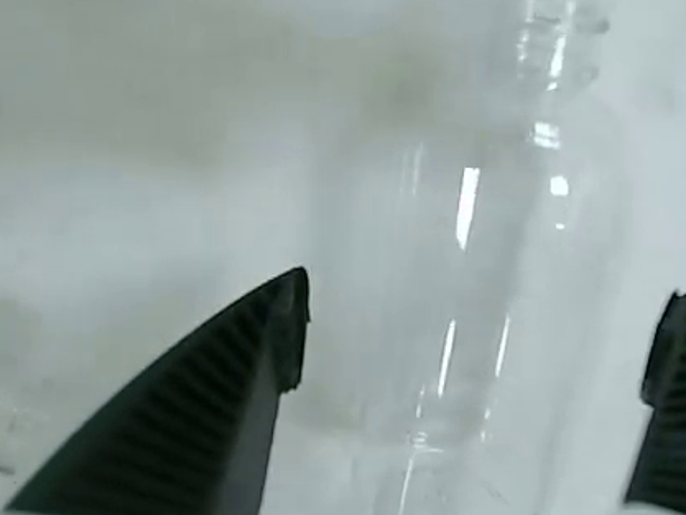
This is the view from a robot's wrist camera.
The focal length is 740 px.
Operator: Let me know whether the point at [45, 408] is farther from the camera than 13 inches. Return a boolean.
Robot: false
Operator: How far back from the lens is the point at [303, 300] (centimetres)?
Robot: 13.3
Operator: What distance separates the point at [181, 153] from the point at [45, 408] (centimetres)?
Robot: 6.7
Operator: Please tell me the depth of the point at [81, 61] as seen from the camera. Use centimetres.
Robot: 14.3
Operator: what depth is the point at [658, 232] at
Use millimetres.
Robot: 162
